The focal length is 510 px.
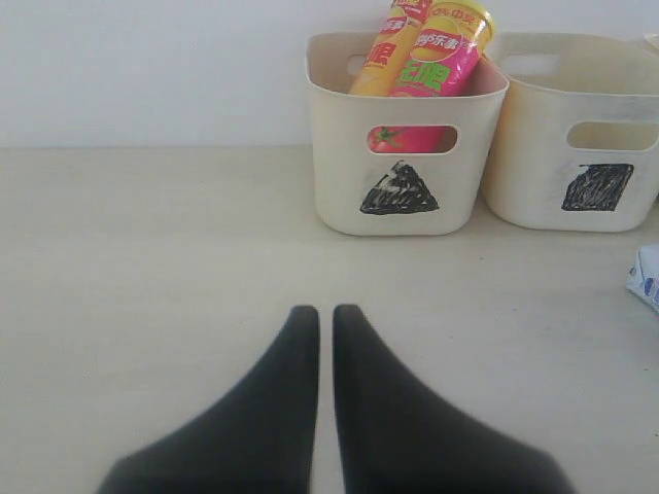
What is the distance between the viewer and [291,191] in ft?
1.886

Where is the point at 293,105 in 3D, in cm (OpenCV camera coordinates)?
(-4.3, -15.4, 65.8)

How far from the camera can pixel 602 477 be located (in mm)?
292

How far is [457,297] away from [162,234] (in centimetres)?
28.5

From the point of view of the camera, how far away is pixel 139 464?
54mm

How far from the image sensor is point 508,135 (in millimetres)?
471

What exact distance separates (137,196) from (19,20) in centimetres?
24.5

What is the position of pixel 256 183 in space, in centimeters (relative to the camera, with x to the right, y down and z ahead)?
(-8.2, -4.7, 59.1)

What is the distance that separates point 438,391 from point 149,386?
19.3 centimetres

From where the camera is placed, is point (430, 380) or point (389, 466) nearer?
point (389, 466)

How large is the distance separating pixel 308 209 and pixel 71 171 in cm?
29.5

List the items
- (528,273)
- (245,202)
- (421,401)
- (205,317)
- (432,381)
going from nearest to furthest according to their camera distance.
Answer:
(421,401) < (432,381) < (205,317) < (528,273) < (245,202)

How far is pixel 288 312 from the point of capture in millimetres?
405

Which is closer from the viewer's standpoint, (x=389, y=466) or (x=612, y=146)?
(x=389, y=466)

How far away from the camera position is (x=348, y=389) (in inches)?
3.04

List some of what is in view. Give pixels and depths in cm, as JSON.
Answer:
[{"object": "triangle-marked bin", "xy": [340, 154], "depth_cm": 44.0}]

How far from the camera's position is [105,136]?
2.170 ft

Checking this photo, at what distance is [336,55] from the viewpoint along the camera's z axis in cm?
61.8
